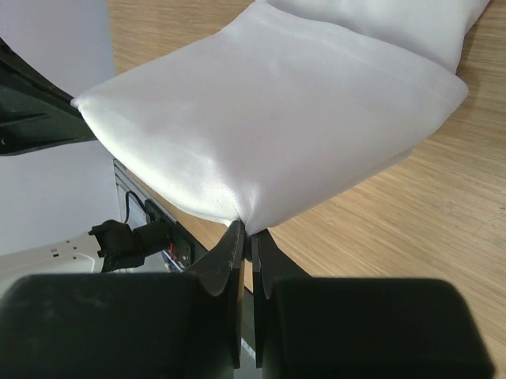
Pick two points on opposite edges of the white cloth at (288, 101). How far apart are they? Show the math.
Actual span ≈ 18.1 cm
Edges: (143, 179), (394, 45)
Span in the image = √((394 - 143)² + (179 - 45)²) = 285 px
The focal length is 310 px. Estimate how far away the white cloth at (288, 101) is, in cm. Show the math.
Depth = focal length · actual span / span in the image = 310 · 18.1 / 285 = 19.7 cm
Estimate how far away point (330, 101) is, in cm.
18.9
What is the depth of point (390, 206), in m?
0.26
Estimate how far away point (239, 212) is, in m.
0.14
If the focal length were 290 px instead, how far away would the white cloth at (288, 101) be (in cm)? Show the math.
Depth = focal length · actual span / span in the image = 290 · 18.1 / 285 = 18.4 cm
